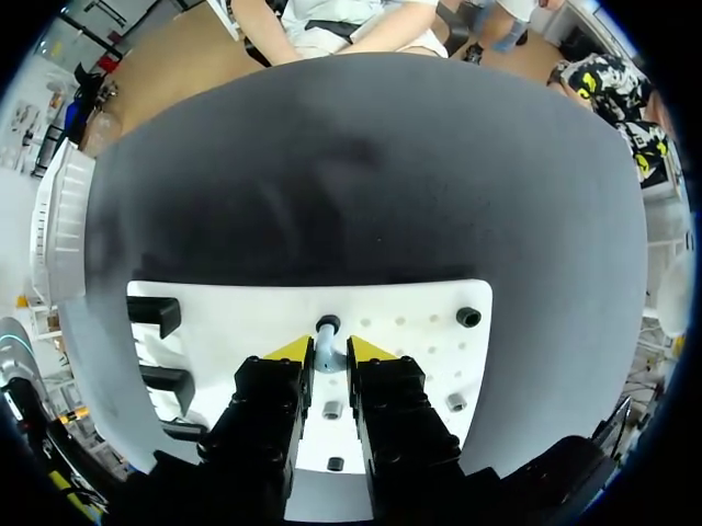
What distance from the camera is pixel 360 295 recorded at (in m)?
0.129

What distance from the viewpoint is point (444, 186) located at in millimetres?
131

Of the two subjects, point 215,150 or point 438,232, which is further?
point 215,150

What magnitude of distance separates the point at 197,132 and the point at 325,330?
0.193m

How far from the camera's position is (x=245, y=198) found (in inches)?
5.77

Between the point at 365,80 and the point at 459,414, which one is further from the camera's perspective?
the point at 365,80

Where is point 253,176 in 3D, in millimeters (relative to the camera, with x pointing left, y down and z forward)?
(58, -54, 146)

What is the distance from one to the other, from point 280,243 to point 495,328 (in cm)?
15.3

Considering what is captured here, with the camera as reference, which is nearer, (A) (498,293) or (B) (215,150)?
(A) (498,293)

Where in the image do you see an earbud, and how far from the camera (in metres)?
(326, 343), 0.096 metres

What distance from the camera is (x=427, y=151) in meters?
0.132

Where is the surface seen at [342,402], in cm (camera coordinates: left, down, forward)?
(-0.3, 9.4, 12.8)

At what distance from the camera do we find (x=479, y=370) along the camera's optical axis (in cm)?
11.8

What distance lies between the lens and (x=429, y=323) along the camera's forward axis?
0.123 metres

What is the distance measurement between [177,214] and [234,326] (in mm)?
104

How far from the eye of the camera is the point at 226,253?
147 millimetres

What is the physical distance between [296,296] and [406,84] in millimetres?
171

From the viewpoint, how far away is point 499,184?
126mm
